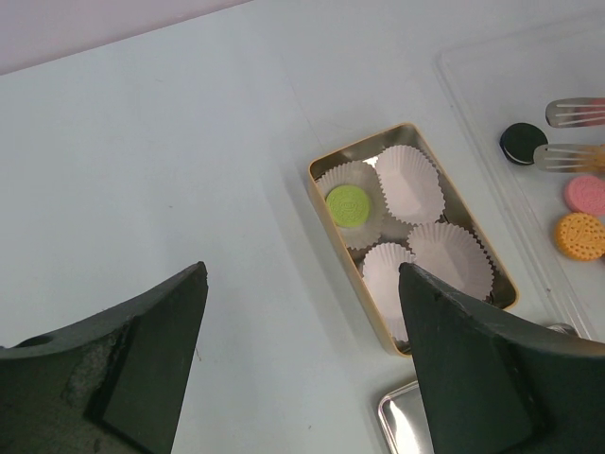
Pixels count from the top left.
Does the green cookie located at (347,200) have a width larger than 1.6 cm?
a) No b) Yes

b

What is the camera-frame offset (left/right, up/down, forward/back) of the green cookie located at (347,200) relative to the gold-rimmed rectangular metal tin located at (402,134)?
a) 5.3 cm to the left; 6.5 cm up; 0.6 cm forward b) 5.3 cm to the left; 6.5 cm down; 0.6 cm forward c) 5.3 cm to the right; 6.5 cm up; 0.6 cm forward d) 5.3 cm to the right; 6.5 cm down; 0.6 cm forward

b

